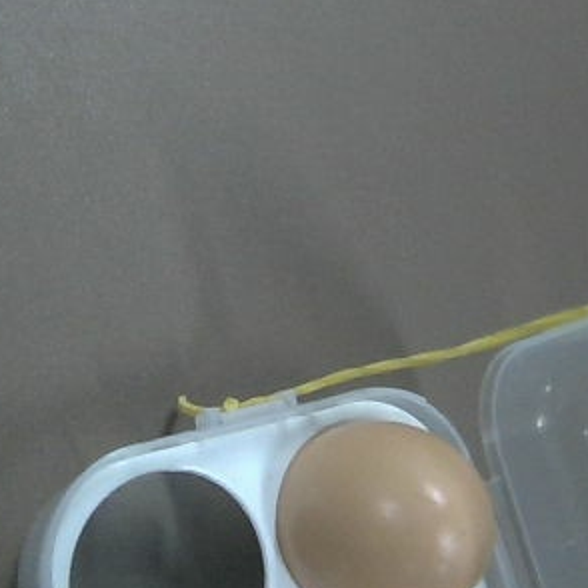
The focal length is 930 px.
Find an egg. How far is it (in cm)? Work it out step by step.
Pixel: (383, 517)
Opposite edges: (277, 524), (493, 524)
Apparent size = 493 - 277 = 216 px
Actual size ≈ 4.4 cm
Distance from the camera = focal length * actual size / apparent size = 930 * 4.4 / 216 = 18.9 cm
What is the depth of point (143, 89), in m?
0.256
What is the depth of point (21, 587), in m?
0.200
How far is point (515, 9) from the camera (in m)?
0.327
